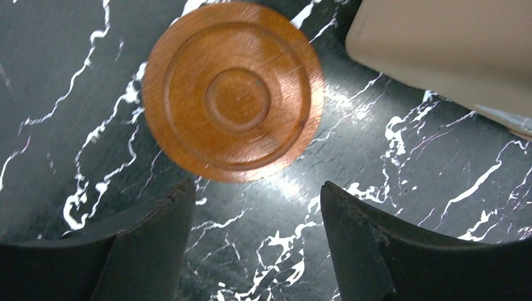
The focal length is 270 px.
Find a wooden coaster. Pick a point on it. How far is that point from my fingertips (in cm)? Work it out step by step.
Where the fingertips would meet: pixel (256, 185), depth ≈ 14.9 cm
Wooden coaster: pixel (233, 86), depth ≈ 16.7 cm
Forward = object depth - fingertip depth = 16.7 - 14.9 = 1.8 cm
Right of the fingertips ≈ -1.4 cm
Down from the fingertips ≈ -5.9 cm
Straight-line distance = sqrt(forward^2 + right^2 + down^2) = sqrt(1.8^2 + (-1.4)^2 + (-5.9)^2) = 6.3 cm
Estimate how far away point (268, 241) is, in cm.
21.9
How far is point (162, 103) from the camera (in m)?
0.160
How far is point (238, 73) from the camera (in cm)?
16.4
